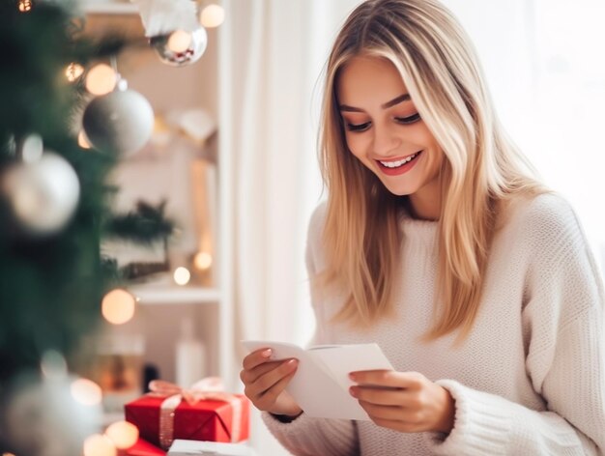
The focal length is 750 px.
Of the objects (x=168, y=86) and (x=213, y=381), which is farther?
(x=168, y=86)

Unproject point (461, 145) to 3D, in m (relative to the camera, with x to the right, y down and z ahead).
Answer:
(0.25, -0.13, 1.17)

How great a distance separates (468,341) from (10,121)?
80 centimetres

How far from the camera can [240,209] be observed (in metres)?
1.99

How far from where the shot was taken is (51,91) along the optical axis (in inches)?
27.2

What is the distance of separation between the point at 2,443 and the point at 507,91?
1349 millimetres

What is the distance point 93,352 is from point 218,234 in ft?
3.59

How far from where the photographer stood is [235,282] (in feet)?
6.62

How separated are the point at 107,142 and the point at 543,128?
1154 mm

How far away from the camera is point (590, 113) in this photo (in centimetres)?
164

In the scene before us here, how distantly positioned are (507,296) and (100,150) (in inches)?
27.4

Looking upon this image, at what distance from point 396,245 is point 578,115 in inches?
22.5

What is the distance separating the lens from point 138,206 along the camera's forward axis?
0.75m

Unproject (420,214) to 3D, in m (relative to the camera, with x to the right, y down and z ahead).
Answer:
(0.22, -0.02, 1.38)

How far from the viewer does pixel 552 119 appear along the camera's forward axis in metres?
1.66

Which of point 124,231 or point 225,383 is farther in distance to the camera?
point 225,383

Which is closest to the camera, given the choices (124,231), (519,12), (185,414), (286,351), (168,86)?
(124,231)

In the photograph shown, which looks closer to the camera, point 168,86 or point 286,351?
point 286,351

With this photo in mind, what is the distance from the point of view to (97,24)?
176 cm

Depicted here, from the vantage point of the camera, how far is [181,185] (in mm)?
1894

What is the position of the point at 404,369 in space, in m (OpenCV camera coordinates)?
(0.17, 0.24, 1.29)

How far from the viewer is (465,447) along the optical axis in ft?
3.34

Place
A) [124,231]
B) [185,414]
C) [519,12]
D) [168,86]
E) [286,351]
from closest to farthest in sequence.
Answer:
[124,231] → [286,351] → [185,414] → [519,12] → [168,86]
